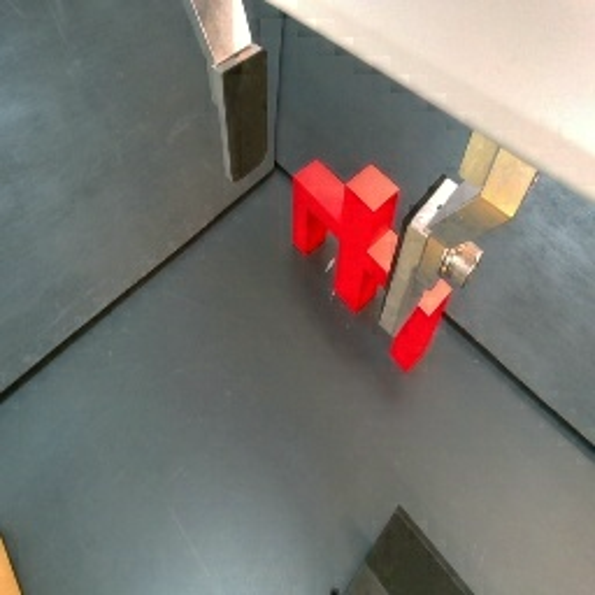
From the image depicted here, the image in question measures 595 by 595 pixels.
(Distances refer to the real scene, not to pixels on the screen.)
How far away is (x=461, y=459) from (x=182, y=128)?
35.1cm

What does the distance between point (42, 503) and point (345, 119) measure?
15.05 inches

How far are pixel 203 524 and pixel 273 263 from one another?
0.196 metres

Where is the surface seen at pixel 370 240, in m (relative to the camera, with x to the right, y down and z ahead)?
(0.065, -0.036, 0.294)

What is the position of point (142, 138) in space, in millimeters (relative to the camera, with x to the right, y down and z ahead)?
(-146, -120, 358)

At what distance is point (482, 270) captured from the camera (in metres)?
0.327

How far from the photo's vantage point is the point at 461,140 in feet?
1.093

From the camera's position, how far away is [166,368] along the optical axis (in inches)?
12.89

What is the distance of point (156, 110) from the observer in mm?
364

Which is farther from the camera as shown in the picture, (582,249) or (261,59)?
(582,249)

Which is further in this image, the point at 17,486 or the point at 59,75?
the point at 59,75

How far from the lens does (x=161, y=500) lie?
0.905 feet

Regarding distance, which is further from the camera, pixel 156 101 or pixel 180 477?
pixel 156 101

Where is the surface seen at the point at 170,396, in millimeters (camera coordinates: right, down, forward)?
(-104, 63, 315)

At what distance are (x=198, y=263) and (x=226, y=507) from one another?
0.617ft

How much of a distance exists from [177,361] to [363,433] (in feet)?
0.559

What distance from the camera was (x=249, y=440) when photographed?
0.976ft

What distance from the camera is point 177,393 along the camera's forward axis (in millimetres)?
316

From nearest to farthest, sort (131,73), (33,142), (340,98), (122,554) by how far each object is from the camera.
(122,554) → (33,142) → (131,73) → (340,98)

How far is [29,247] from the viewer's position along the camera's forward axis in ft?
1.030

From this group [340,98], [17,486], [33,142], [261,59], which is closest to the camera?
[261,59]

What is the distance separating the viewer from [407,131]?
36.0 cm

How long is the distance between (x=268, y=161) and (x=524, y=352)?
304mm
